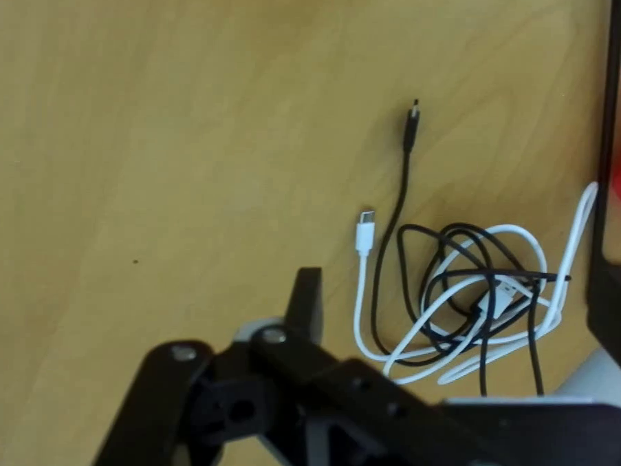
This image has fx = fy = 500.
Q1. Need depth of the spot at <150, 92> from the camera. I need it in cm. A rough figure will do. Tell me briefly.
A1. 25 centimetres from the camera.

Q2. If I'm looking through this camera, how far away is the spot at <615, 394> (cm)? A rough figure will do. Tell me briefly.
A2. Around 36 centimetres.

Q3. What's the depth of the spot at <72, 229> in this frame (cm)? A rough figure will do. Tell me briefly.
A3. Roughly 28 centimetres from the viewpoint.

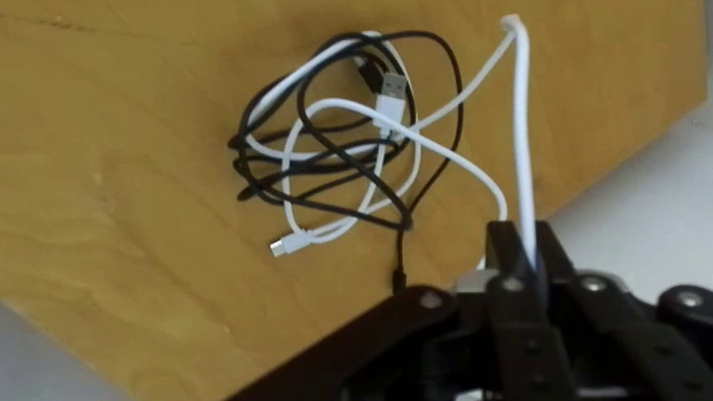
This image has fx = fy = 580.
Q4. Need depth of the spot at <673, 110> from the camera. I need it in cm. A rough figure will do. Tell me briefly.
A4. 46 centimetres from the camera.

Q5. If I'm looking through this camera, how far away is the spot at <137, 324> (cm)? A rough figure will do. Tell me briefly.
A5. Around 35 centimetres.

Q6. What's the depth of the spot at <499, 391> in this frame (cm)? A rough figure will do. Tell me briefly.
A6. Roughly 9 centimetres from the viewpoint.

